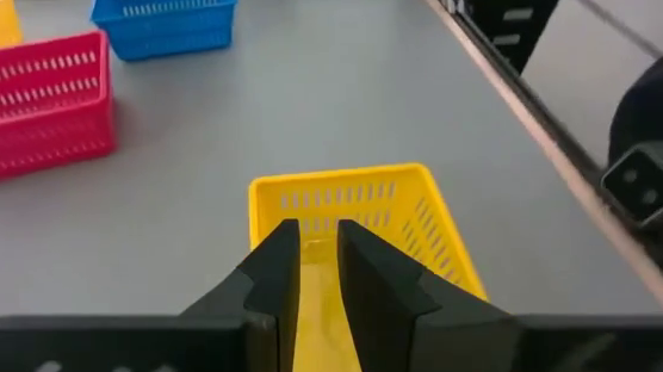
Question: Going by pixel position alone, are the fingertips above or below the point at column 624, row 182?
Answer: below

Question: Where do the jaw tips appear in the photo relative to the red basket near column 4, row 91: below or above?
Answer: below

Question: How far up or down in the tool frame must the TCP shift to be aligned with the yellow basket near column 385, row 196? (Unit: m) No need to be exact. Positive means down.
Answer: 0.05

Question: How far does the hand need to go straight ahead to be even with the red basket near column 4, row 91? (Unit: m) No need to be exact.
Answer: 0.29

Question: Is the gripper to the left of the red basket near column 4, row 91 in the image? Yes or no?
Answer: no

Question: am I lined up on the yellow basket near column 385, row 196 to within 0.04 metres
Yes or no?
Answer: no

